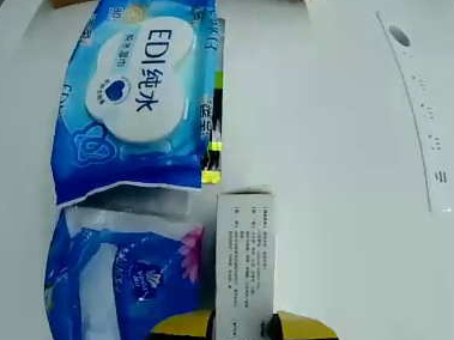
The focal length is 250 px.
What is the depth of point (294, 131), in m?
0.20
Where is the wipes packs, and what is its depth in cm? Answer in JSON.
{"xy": [140, 97], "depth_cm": 14.5}
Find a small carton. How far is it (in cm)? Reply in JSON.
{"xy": [244, 297], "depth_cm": 11.3}
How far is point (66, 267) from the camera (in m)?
0.10
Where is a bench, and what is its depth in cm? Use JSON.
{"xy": [351, 125], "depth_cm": 21.4}
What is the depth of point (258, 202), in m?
0.12
